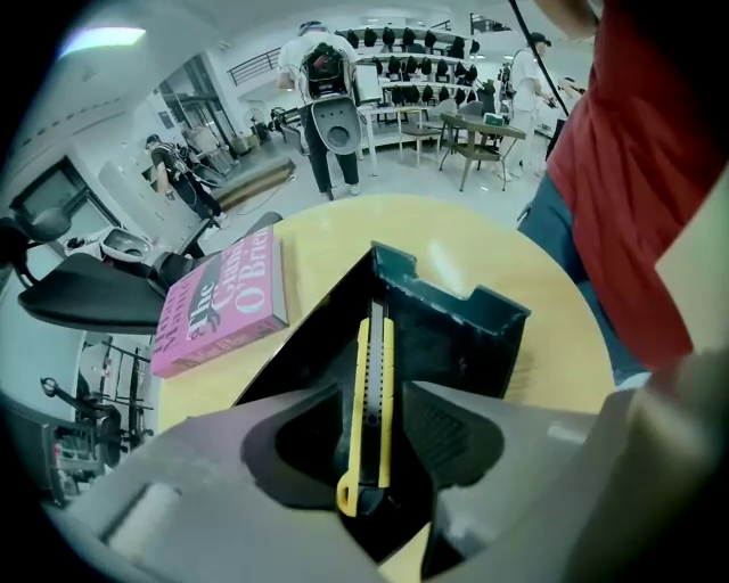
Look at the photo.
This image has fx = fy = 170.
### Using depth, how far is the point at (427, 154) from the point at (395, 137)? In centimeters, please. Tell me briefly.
Just about 53 centimetres.

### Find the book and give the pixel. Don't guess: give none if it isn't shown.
(222, 301)

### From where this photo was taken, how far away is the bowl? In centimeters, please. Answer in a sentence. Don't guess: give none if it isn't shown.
none

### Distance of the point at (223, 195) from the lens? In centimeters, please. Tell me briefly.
Looks like 215 centimetres.

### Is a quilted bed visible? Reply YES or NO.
NO

